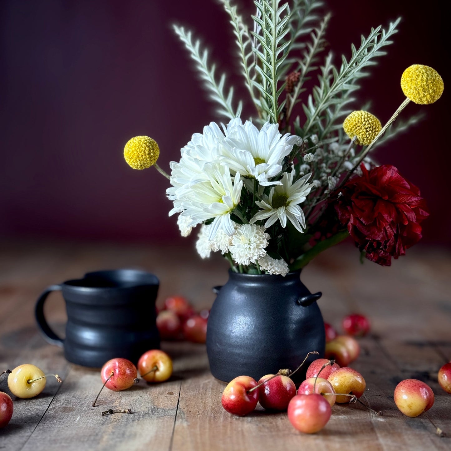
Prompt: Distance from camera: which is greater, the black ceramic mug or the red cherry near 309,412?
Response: The black ceramic mug.

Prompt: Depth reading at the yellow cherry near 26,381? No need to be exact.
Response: ~52 cm.

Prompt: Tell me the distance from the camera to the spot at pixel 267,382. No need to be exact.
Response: ~49 cm.

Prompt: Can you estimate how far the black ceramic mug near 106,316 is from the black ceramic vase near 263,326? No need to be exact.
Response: ~12 cm.

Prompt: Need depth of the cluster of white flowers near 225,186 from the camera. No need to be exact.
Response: ~48 cm.

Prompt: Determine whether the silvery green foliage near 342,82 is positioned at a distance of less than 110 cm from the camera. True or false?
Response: True.

